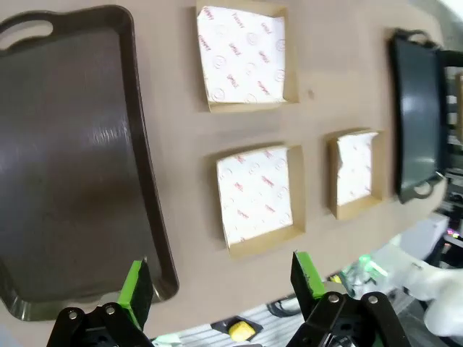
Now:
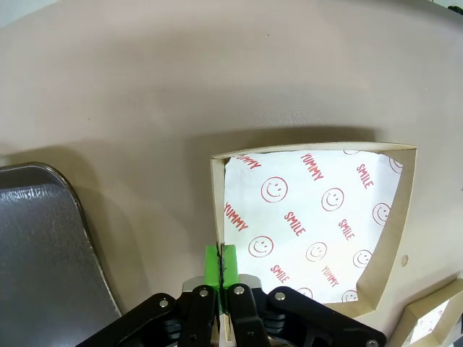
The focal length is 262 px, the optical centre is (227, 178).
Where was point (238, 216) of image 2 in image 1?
[205, 42]
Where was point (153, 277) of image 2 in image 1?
[155, 85]
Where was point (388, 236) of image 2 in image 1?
[288, 61]
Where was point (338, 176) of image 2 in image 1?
[252, 29]
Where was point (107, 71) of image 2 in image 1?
out of view
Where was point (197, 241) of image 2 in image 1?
[183, 59]
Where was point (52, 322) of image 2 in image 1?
[66, 148]
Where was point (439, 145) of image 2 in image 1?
[312, 27]
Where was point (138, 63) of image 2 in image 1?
out of view
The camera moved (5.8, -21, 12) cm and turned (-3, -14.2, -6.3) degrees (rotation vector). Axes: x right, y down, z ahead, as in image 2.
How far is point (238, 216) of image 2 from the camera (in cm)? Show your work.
Match in image 1: (205, 42)
Lens distortion: too large to triangulate
Estimated depth ≈ 16.8 cm
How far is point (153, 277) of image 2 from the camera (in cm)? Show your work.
Match in image 1: (155, 85)
Lens distortion: too large to triangulate
Estimated depth ≈ 18.4 cm
